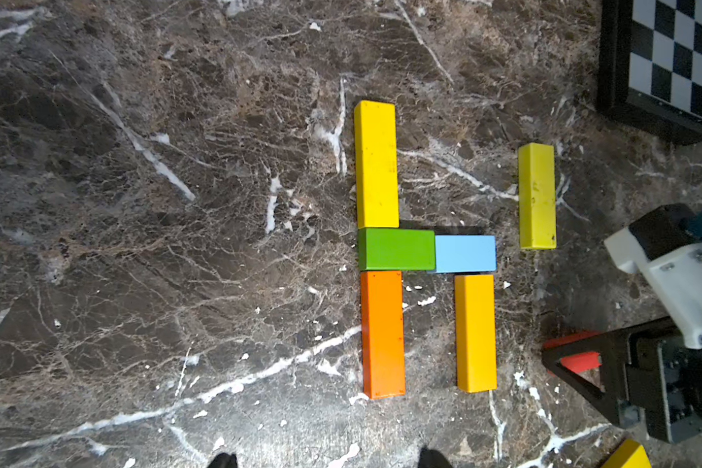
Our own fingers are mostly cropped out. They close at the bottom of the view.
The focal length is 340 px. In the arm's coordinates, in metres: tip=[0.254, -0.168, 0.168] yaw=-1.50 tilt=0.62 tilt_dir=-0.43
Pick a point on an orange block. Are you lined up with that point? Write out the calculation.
Orange block: at (383, 360)
Going straight down, the gripper lands at: (253, 364)
Offset right in the image ~ 0.095 m
Offset up in the image ~ -0.001 m
Image right, in the arm's axes = (cos(yaw), sin(yaw)) = (cos(-1.50), sin(-1.50)) = (0.071, -0.997)
Image up, in the arm's axes = (-sin(yaw), cos(yaw)) = (0.997, 0.071)
Move = offset right * image right + offset up * image up = 0.095 * (0.071, -0.997) + (-0.001) * (0.997, 0.071) = (0.006, -0.095) m
Goal = tip + move = (0.254, -0.168) + (0.006, -0.095) = (0.260, -0.263) m
Distance to move = sqrt(0.006**2 + (-0.095)**2) = 0.095 m
Lined up (within 0.02 m)? 0.095 >= 0.02, so no
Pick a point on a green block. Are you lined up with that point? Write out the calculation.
Green block: at (390, 248)
Going straight down, the gripper lands at: (253, 364)
Offset right in the image ~ 0.100 m
Offset up in the image ~ 0.079 m
Image right, in the arm's axes = (cos(yaw), sin(yaw)) = (cos(-1.50), sin(-1.50)) = (0.071, -0.997)
Image up, in the arm's axes = (-sin(yaw), cos(yaw)) = (0.997, 0.071)
Move = offset right * image right + offset up * image up = 0.100 * (0.071, -0.997) + 0.079 * (0.997, 0.071) = (0.086, -0.094) m
Goal = tip + move = (0.254, -0.168) + (0.086, -0.094) = (0.340, -0.262) m
Distance to move = sqrt(0.086**2 + (-0.094)**2) = 0.127 m
Lined up (within 0.02 m)? 0.127 >= 0.02, so no
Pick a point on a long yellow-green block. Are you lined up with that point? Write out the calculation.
Long yellow-green block: at (536, 155)
Going straight down, the gripper lands at: (253, 364)
Offset right in the image ~ 0.249 m
Offset up in the image ~ 0.164 m
Image right, in the arm's axes = (cos(yaw), sin(yaw)) = (cos(-1.50), sin(-1.50)) = (0.071, -0.997)
Image up, in the arm's axes = (-sin(yaw), cos(yaw)) = (0.997, 0.071)
Move = offset right * image right + offset up * image up = 0.249 * (0.071, -0.997) + 0.164 * (0.997, 0.071) = (0.181, -0.237) m
Goal = tip + move = (0.254, -0.168) + (0.181, -0.237) = (0.435, -0.405) m
Distance to move = sqrt(0.181**2 + (-0.237)**2) = 0.298 m
Lined up (within 0.02 m)? 0.298 >= 0.02, so no
